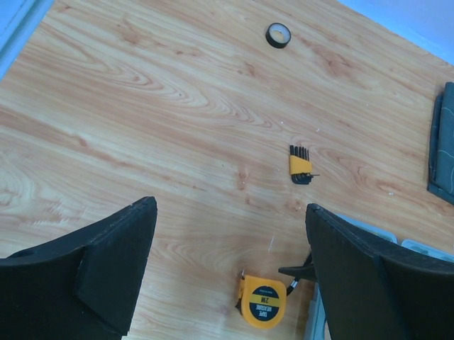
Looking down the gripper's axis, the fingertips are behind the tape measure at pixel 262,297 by 1.9 centimetres.
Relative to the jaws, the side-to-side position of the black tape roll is 7.2 centimetres to the right.
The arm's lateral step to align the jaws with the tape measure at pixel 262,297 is 3.9 centimetres to the right.
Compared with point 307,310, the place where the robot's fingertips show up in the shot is higher.
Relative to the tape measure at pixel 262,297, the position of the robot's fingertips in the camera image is higher.
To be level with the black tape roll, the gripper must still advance 40.0 centimetres.
